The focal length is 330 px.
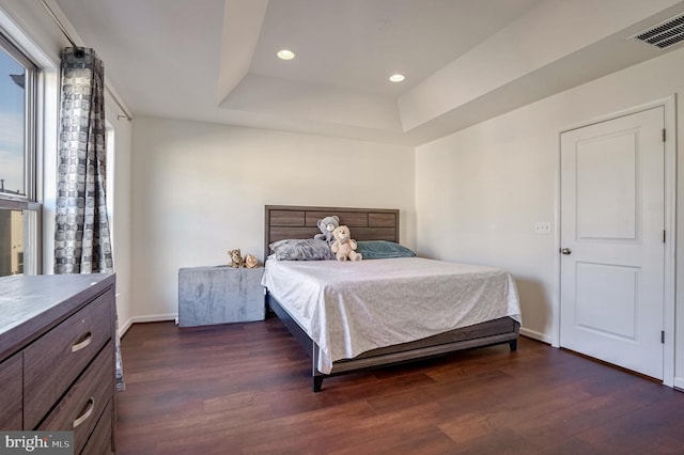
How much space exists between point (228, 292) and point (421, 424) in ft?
8.54

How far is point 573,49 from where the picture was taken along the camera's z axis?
91.5 inches

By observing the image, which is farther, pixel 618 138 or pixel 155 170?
pixel 155 170

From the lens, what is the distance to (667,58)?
2363 millimetres

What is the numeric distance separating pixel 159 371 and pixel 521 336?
3.40 metres

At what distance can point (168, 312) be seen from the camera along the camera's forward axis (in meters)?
3.87

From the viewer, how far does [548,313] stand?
3.19 metres

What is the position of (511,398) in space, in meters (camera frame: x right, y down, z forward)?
(1.11, 1.13, 2.14)

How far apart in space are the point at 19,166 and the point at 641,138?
4.20m

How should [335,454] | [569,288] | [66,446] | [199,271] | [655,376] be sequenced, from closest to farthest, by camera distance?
[66,446] < [335,454] < [655,376] < [569,288] < [199,271]

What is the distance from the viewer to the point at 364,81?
143 inches

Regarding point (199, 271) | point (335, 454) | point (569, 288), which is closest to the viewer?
point (335, 454)

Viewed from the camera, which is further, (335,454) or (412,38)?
(412,38)

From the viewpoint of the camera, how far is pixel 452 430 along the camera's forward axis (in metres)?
1.81

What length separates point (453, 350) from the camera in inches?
104

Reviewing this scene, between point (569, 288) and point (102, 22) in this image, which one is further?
point (569, 288)

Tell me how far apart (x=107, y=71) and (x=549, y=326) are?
15.0 feet

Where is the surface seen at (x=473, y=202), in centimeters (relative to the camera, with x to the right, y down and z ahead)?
(164, -31, 403)

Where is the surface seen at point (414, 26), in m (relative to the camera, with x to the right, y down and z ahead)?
(0.59, -1.64, 2.64)

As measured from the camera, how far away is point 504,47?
273 centimetres

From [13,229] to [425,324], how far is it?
2.64 metres

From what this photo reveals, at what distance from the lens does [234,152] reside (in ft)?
13.6

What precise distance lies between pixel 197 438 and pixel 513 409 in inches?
72.9
